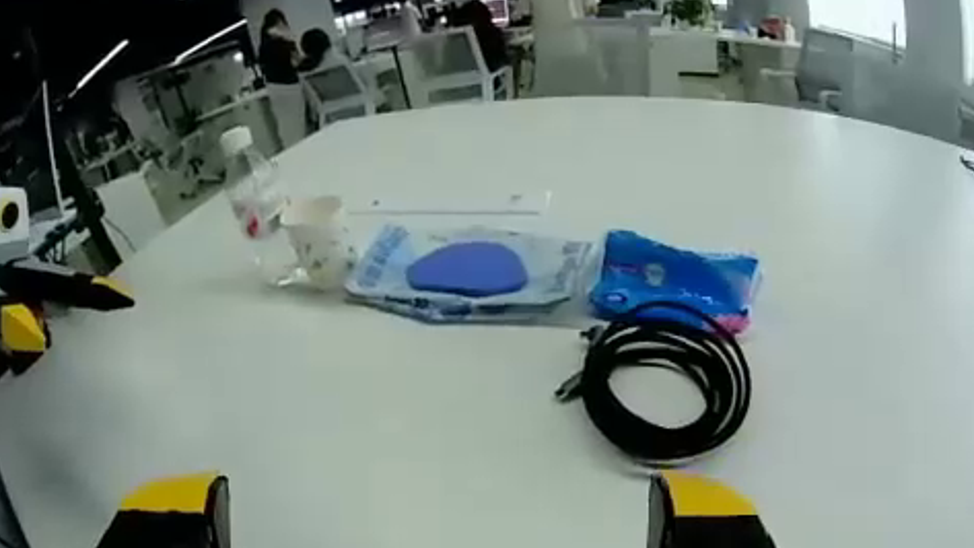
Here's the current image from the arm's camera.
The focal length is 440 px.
(1) Would pulling the bottle near (256, 196) to the left bring it closer to the centre of the photo?
(1) no
(2) yes
Solution: 1
(2) In a left-to-right mirrored copy of this picture, which half holds the cup: left or right?
(1) left
(2) right
Solution: 2
